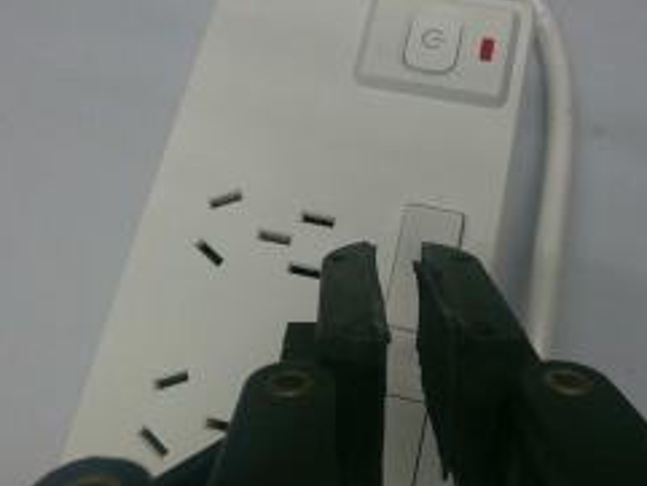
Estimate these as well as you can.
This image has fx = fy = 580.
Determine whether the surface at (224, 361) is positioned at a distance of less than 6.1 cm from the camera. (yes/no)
no

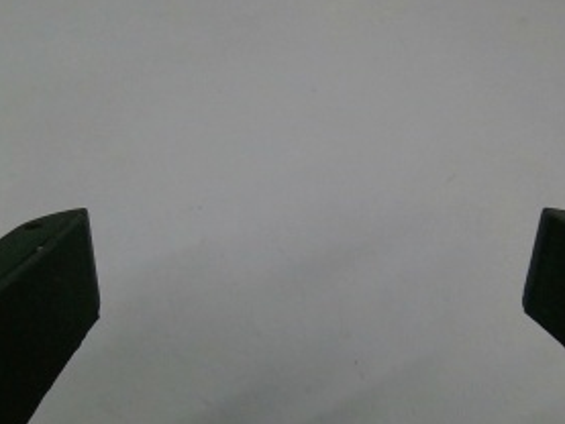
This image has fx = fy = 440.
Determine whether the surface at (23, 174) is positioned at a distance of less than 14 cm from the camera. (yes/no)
no

